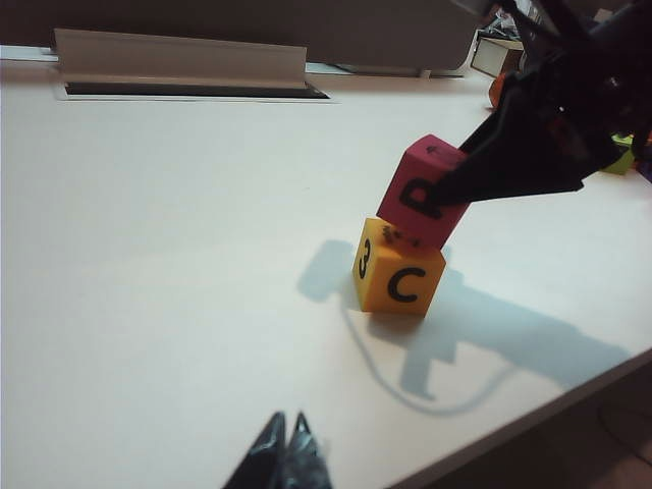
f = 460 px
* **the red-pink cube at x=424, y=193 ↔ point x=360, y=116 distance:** 45 centimeters.
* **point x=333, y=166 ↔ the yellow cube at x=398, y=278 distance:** 25 centimeters.
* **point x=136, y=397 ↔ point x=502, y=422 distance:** 21 centimeters.
